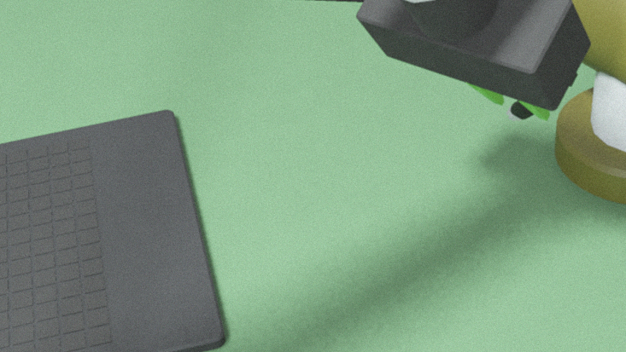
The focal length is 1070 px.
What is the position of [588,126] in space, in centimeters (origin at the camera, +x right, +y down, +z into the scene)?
(23.2, -4.2, 90.3)

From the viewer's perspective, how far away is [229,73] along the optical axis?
1074 millimetres

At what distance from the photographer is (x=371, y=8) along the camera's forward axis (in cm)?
71.7

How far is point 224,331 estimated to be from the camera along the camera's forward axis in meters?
0.793

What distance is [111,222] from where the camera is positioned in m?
0.895

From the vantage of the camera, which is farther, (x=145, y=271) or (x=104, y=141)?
(x=104, y=141)

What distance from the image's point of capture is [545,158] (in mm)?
930

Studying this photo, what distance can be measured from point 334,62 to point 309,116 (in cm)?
9.1

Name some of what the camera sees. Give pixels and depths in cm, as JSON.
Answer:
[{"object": "laptop", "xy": [55, 257], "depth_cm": 86.7}]

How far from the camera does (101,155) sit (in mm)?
968

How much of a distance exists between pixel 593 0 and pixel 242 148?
0.338 metres

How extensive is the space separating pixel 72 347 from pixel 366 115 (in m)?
0.362

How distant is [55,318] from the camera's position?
0.815 meters

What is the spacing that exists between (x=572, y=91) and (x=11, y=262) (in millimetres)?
528

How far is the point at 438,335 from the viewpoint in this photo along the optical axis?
2.578ft

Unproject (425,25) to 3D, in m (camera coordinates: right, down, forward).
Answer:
(0.070, -0.093, 0.666)

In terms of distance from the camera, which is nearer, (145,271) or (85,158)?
(145,271)

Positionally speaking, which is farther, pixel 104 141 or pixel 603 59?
pixel 104 141
